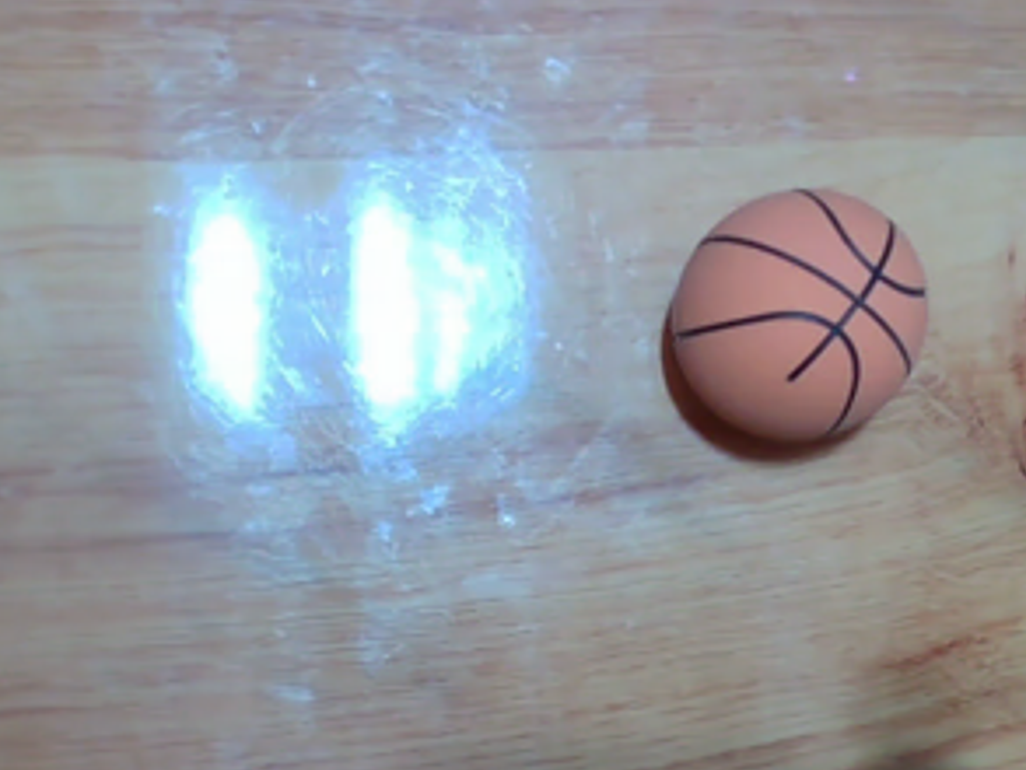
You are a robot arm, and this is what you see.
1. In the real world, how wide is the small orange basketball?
5.8 cm
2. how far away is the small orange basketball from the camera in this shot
36.5 cm
